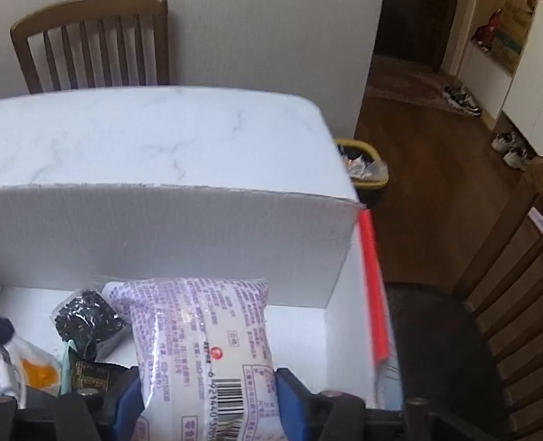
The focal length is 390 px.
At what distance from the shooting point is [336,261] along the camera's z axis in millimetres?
253

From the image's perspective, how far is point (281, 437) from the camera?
0.395 ft

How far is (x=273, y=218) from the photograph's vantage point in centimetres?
23.0

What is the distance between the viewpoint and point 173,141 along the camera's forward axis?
1.422 feet

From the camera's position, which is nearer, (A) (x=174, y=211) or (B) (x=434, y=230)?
(A) (x=174, y=211)

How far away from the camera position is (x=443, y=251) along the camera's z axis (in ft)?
4.72

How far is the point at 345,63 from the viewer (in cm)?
116.3

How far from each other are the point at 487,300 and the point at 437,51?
2.58 meters

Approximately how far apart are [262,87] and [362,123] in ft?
3.17

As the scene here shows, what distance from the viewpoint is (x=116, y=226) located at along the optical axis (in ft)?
0.77

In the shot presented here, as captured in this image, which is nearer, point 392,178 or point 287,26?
point 287,26

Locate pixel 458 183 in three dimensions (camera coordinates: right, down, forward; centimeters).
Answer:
(92.5, -21.0, 178.0)

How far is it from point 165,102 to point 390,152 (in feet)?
5.10

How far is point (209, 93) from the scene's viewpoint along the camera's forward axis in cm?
52.1

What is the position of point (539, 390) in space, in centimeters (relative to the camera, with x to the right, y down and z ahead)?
(47.7, 26.0, 51.5)

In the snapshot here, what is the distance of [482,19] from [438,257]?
1.97 metres

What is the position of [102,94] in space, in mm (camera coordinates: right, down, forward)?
(-234, -190, 510)

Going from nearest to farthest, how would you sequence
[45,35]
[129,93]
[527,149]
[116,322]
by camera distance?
1. [116,322]
2. [129,93]
3. [45,35]
4. [527,149]

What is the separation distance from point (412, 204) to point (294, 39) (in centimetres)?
86.6

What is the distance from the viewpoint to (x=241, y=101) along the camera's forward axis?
1.675ft

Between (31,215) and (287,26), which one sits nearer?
(31,215)

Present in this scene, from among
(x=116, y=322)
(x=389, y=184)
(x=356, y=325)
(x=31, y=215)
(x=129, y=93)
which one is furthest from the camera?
(x=389, y=184)

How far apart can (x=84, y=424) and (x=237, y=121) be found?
0.44 m
